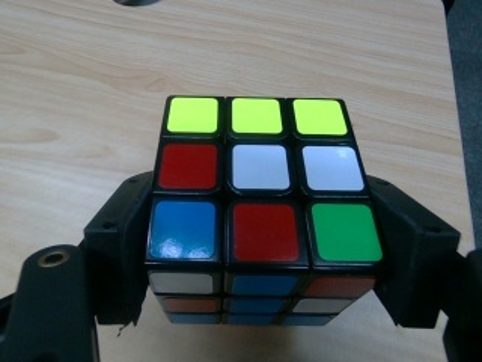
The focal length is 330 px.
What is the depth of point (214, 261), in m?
0.070
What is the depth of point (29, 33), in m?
0.243
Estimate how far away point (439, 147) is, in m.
0.186
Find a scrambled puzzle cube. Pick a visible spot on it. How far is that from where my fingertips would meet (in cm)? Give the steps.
Where the fingertips would meet: pixel (246, 199), depth ≈ 11.2 cm
Scrambled puzzle cube: pixel (264, 254), depth ≈ 7.1 cm
Ahead = object depth - fingertip depth = 7.1 - 11.2 = -4.1 cm
Right of the fingertips ≈ 0.1 cm
Down from the fingertips ≈ 0.9 cm
Distance = √(ahead² + right² + down²) = √((-4.1)² + 0.1² + 0.9²) = 4.2 cm
